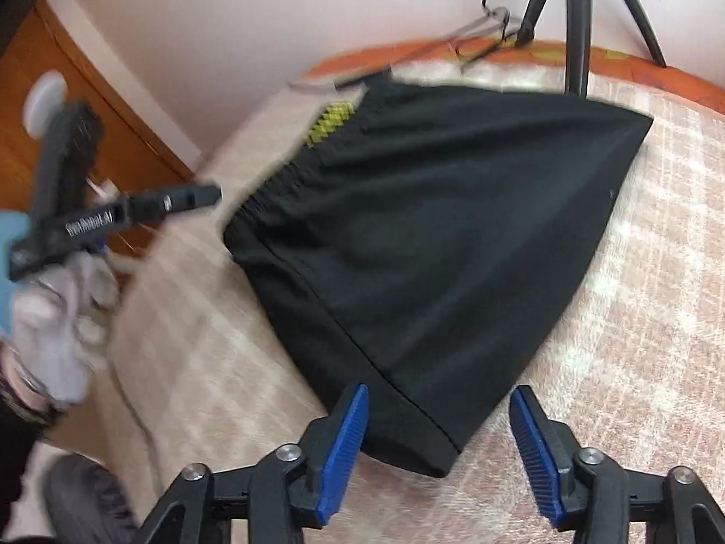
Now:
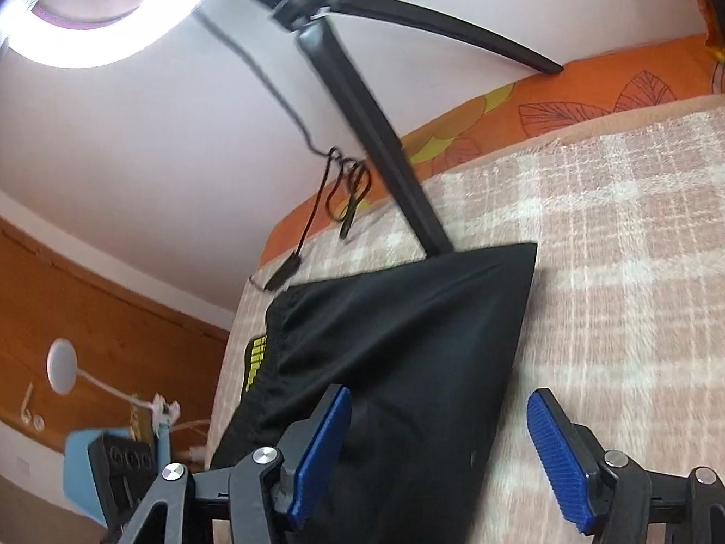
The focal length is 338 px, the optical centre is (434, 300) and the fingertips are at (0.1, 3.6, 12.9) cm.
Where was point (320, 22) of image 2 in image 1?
out of view
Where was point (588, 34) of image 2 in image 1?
[692, 60]
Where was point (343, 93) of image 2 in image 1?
out of view
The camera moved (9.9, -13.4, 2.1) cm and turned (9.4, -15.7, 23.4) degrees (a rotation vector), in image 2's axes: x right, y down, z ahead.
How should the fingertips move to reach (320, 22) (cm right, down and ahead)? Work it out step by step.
In image 1: out of view, so can't triangulate
Depth by eye ≈ 12.8 cm
Right of the camera ≈ -6.2 cm
Down from the camera ≈ -15.1 cm
Offset = (right, down, depth) - fingertips = (-6.2, -15.1, 12.8) - (0.1, 3.6, 12.9) = (-6.3, -18.7, -0.1) cm
Is that point where the fingertips would close? no
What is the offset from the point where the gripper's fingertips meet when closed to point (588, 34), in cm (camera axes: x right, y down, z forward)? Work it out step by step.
In image 1: (692, 60)
Lens distortion: too large to triangulate
Depth by eye ≈ 16.0 cm
Right of the camera ≈ 10.7 cm
Down from the camera ≈ -18.5 cm
Offset = (right, down, depth) - fingertips = (10.7, -18.5, 16.0) - (0.1, 3.6, 12.9) = (10.6, -22.1, 3.1) cm
Is that point where the fingertips would close? no
